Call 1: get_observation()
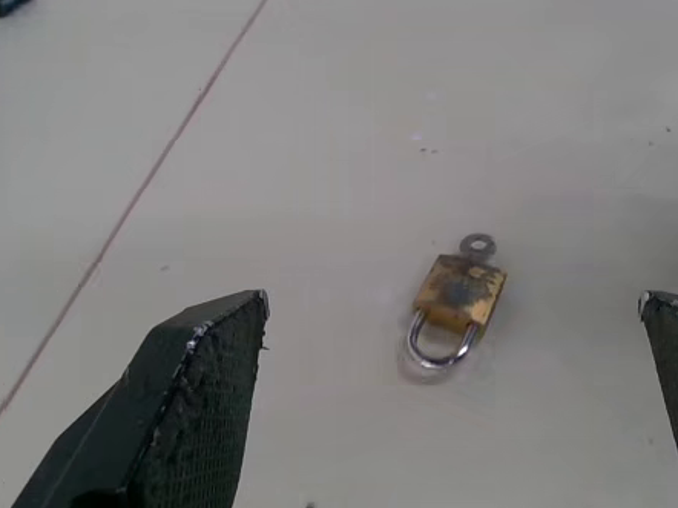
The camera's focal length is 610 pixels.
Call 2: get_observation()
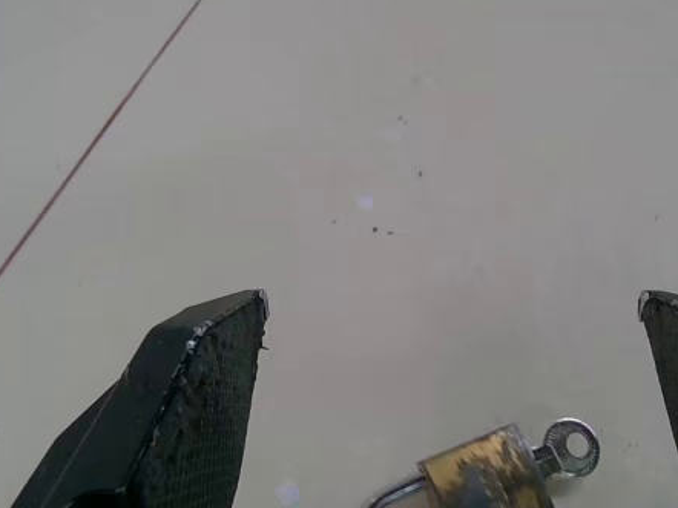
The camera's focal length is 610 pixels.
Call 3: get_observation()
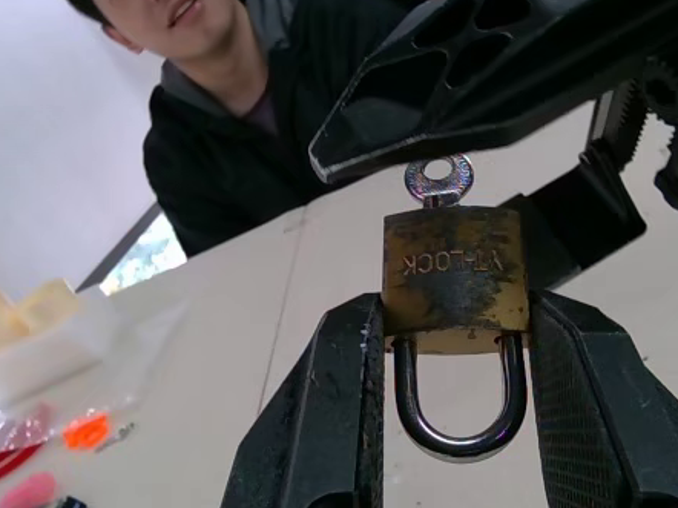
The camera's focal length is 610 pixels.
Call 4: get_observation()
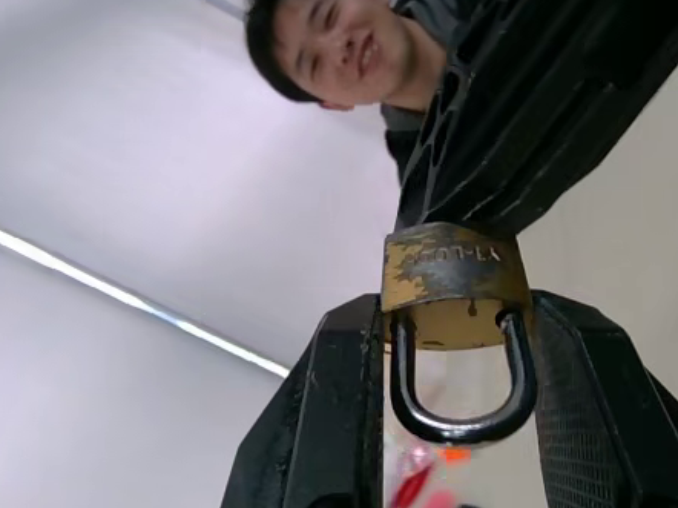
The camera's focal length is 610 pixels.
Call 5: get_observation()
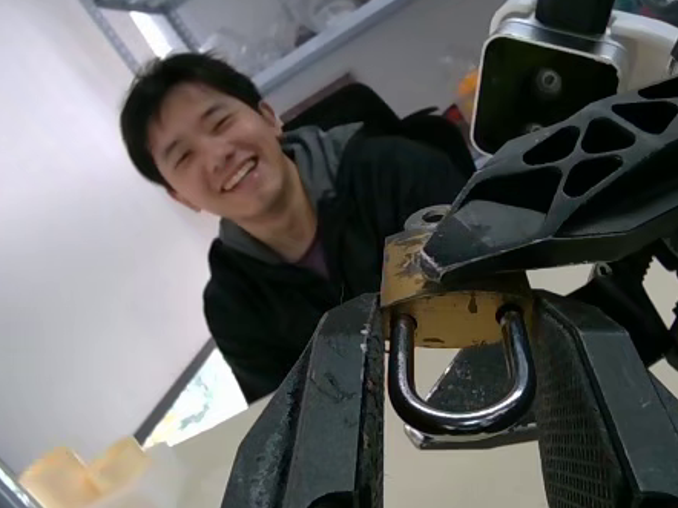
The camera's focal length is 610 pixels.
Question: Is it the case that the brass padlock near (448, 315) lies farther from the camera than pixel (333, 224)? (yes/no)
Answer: no

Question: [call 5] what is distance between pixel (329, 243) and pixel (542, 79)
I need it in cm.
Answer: That's roughly 72.8 cm.

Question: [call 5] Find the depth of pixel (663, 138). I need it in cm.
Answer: Looks like 10.0 cm.

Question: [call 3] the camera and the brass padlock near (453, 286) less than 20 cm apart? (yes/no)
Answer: yes

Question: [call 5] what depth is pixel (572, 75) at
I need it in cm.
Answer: The depth is 16.5 cm.

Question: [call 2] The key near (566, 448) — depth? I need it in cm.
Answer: Its depth is about 12.5 cm.

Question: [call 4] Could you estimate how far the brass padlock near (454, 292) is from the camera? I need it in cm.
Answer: The depth is 9.1 cm.

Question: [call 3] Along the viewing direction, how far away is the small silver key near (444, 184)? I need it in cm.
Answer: 10.6 cm.

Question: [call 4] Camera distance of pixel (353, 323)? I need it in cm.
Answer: About 8.5 cm.

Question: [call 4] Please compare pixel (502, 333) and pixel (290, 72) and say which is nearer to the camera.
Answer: Pixel (502, 333) is nearer the lens.

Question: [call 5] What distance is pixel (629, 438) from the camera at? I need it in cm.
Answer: About 6.1 cm.

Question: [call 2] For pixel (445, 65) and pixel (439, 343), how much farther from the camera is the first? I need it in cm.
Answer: 8.0 cm.

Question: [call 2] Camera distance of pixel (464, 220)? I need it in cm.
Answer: I'd say 17.5 cm.

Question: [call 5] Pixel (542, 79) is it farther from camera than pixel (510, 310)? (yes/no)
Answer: yes

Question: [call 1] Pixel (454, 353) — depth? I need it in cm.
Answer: It's roughly 16.9 cm from the lens.

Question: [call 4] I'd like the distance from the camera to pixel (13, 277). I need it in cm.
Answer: Roughly 95.2 cm.

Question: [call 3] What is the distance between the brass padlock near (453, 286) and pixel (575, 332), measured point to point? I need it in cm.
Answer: ~2.3 cm

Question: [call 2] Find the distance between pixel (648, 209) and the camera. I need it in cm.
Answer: It's 17.2 cm away.

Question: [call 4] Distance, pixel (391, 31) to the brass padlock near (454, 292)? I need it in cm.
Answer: About 85.0 cm.

